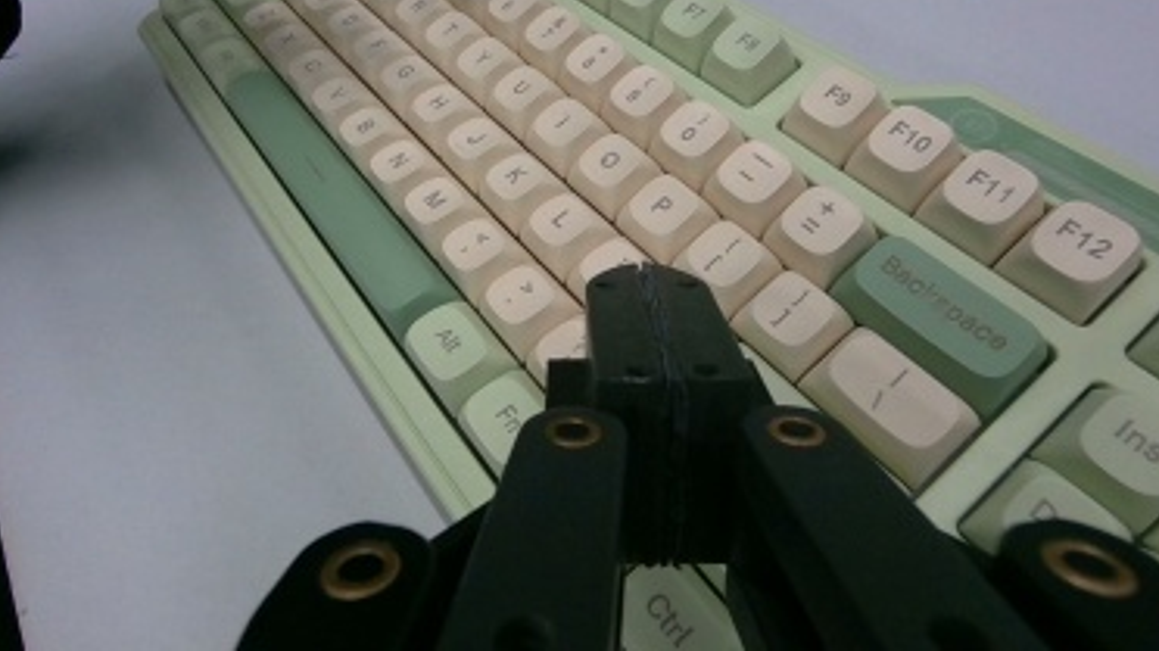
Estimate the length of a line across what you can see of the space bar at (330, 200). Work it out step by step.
True span ≈ 1.6 cm
Edges: (310, 217), (359, 179)
Apparent span = √((359 − 310)² + (217 − 179)²) = 62 px
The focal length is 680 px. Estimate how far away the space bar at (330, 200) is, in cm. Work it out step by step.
Depth = focal length × true span ÷ apparent span = 680 × 1.6 ÷ 62 = 17.5 cm
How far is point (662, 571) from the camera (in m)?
0.11
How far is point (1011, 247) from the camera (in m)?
0.14
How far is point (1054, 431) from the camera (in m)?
0.12
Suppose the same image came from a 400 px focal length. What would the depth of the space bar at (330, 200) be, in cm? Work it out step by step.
Depth = focal length × true span ÷ apparent span = 400 × 1.6 ÷ 62 = 10.3 cm
